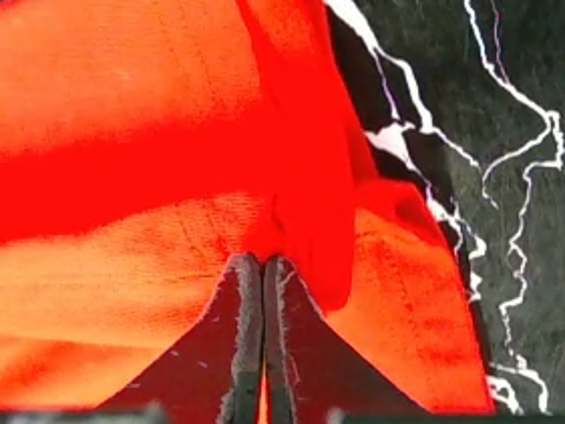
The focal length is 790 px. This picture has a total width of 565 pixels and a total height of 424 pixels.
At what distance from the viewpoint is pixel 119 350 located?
219 mm

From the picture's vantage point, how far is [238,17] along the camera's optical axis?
0.171m

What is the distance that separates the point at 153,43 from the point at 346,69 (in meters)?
0.045

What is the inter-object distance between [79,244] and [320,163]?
68 mm

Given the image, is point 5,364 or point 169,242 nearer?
point 169,242

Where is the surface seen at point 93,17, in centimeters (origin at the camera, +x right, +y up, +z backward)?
(-4.4, 4.6, -18.1)

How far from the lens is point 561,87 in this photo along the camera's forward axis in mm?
170

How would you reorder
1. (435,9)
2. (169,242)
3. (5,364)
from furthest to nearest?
1. (5,364)
2. (169,242)
3. (435,9)

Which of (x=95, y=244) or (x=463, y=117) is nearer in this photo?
(x=463, y=117)

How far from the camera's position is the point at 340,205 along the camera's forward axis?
0.588 feet

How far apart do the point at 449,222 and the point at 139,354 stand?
9.2 centimetres

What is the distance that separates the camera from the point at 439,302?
0.195 metres

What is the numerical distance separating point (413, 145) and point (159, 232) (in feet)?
0.209

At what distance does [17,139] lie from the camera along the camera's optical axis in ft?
0.650

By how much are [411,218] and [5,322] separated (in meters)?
0.116

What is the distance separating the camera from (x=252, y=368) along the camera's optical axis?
93mm

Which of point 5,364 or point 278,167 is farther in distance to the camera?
point 5,364

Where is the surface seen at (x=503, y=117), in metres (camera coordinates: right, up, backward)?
(0.049, 0.021, -0.176)

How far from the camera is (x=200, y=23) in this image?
0.571 ft

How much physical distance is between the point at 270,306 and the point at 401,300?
0.084m

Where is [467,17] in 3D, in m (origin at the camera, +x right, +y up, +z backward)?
(0.040, 0.042, -0.168)

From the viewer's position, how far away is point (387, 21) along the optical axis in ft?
0.567

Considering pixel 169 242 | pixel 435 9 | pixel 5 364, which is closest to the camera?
pixel 435 9
